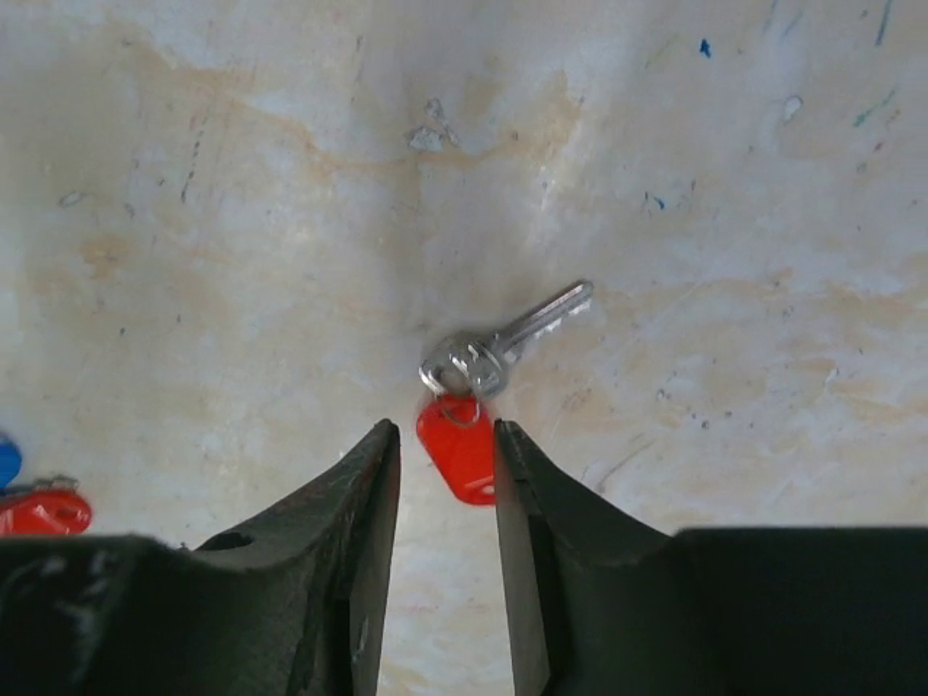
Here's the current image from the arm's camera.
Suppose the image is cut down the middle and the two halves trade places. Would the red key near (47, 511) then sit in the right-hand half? yes
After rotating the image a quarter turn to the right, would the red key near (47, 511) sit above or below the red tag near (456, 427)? above
